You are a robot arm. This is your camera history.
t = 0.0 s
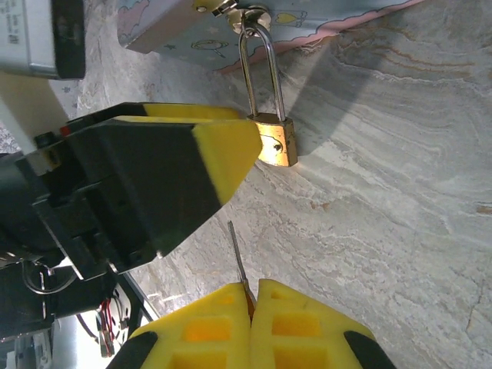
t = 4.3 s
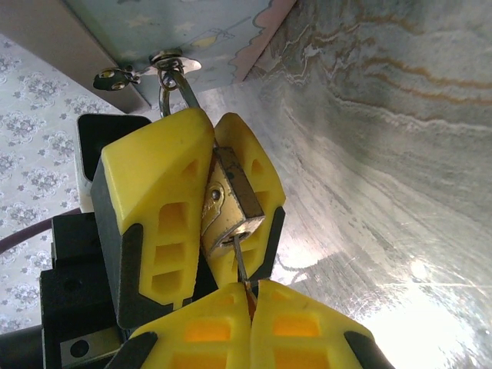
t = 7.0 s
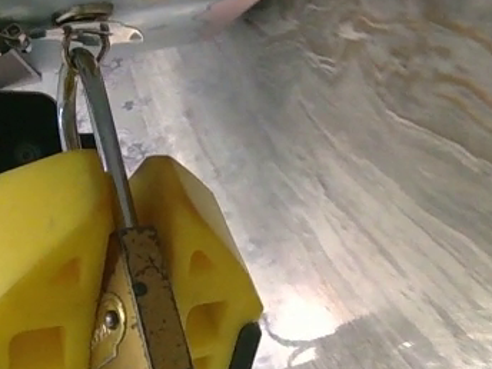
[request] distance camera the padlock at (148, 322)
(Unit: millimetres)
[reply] 86mm.
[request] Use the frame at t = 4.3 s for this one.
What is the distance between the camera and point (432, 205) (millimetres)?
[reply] 62mm.
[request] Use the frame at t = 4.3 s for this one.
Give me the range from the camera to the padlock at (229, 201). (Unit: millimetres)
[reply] 87mm.
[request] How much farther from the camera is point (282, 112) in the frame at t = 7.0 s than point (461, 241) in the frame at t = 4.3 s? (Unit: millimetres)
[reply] 114mm.
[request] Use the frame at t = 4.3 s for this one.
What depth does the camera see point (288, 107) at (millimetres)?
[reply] 126mm.
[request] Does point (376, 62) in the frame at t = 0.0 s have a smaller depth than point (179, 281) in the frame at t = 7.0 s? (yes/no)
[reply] No.
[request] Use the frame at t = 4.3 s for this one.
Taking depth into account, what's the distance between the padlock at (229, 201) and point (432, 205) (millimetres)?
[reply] 50mm.
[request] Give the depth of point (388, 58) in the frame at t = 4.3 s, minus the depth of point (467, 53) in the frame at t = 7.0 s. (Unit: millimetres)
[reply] -22mm.
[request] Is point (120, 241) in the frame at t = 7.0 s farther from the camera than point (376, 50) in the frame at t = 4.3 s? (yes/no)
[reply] Yes.
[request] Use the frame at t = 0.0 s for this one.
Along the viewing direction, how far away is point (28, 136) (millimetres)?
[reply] 117mm.
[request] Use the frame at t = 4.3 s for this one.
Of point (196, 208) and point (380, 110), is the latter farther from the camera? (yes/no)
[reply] No.
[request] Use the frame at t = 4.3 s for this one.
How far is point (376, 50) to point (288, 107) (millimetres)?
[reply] 63mm.
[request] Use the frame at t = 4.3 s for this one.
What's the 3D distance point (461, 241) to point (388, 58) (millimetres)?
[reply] 39mm.
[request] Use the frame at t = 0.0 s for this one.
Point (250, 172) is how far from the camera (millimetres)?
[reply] 203mm.
